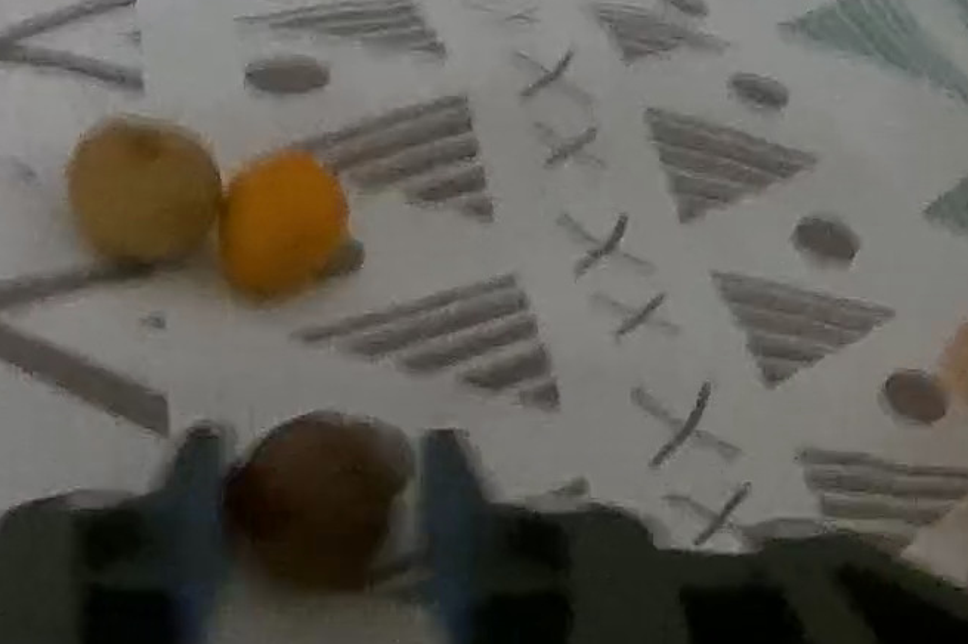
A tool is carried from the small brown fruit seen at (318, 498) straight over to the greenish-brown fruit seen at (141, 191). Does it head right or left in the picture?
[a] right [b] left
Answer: [b]
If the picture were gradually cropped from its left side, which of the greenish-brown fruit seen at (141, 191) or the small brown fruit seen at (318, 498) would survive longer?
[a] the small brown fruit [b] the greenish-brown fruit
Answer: [a]
